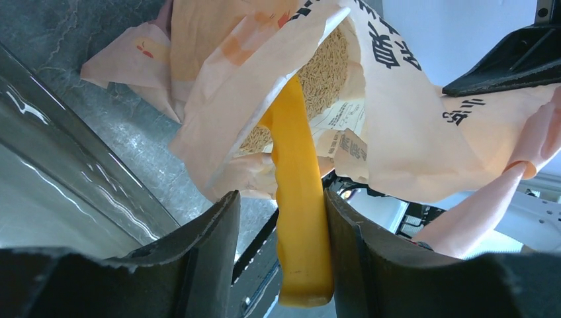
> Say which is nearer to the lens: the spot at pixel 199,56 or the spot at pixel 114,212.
Should be the spot at pixel 199,56.
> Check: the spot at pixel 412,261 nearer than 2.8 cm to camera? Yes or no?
No
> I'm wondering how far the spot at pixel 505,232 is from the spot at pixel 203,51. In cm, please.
I'd say 45.9 cm.
